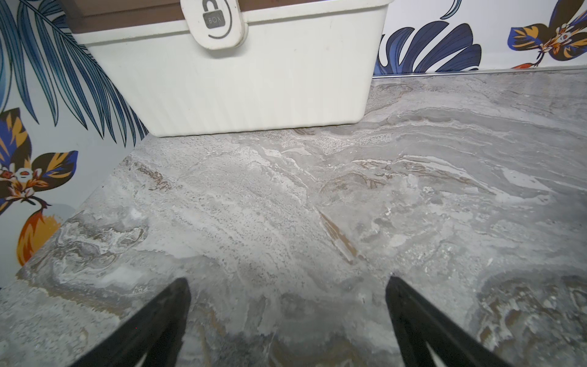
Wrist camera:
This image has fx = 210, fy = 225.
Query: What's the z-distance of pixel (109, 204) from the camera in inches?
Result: Around 9.0 inches
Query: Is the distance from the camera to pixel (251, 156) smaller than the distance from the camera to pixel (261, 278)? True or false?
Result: False
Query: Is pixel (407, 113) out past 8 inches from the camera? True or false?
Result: True
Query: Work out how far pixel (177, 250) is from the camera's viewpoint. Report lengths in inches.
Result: Around 7.2 inches
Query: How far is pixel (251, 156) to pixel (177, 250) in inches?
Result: Around 4.9 inches
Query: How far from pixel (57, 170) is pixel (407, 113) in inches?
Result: Around 17.9 inches
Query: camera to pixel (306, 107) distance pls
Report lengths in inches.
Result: Around 10.1 inches
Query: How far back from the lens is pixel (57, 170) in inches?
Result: Around 9.8 inches
